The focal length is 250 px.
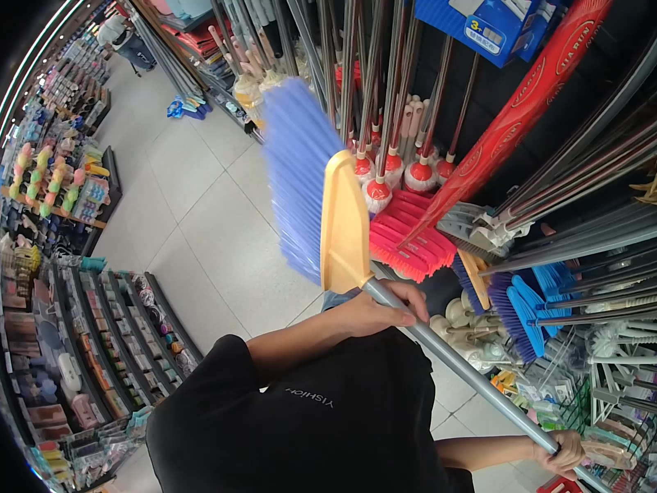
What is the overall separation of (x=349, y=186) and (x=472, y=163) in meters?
0.230

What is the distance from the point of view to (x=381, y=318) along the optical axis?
277 mm

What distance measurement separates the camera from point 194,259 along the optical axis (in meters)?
1.765

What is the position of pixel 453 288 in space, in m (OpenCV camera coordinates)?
(0.660, 0.221, 1.202)

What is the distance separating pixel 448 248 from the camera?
827 mm

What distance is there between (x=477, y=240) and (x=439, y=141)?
37.5 centimetres

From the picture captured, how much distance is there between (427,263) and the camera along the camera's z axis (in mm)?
846

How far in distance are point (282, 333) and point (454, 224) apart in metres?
0.630

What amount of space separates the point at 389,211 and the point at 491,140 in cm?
62.1

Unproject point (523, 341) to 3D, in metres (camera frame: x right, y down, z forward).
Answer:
(0.595, 0.296, 0.561)

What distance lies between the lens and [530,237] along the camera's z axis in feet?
2.010

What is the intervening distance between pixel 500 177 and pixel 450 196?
24.03 inches

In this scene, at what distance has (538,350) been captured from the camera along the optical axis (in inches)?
19.05

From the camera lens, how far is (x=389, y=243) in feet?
2.791

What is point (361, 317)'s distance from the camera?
29.4 centimetres

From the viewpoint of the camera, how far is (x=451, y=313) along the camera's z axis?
1098 mm

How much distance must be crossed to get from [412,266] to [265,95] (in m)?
0.743

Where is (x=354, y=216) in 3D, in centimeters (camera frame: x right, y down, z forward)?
(2.5, -2.8, 23.4)
